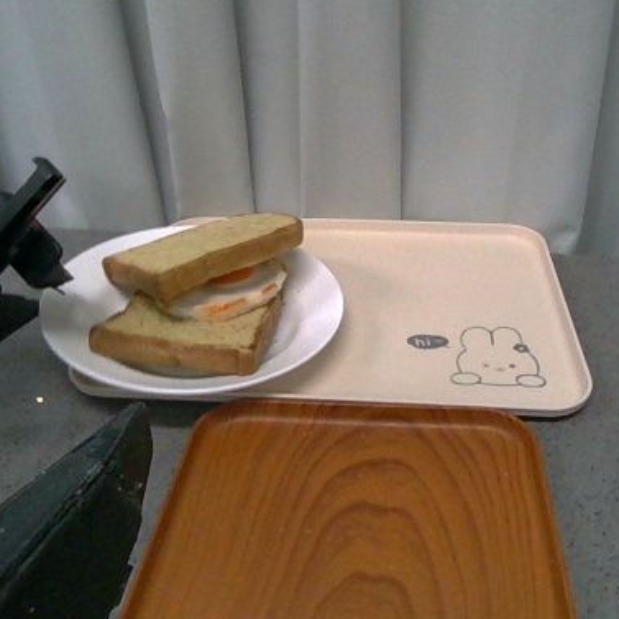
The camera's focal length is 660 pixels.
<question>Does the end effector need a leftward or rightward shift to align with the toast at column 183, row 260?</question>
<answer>Pretty sure it's left.</answer>
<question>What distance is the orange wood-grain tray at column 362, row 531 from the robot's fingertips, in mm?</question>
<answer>Around 292 mm, I'd say.</answer>
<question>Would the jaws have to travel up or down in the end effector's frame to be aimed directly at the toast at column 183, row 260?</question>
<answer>You'd move down.</answer>
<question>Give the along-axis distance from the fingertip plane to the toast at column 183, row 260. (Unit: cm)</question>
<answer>Looks like 35.5 cm.</answer>
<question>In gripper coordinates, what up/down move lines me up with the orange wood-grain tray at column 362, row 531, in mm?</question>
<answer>The gripper should go 239 mm down.</answer>
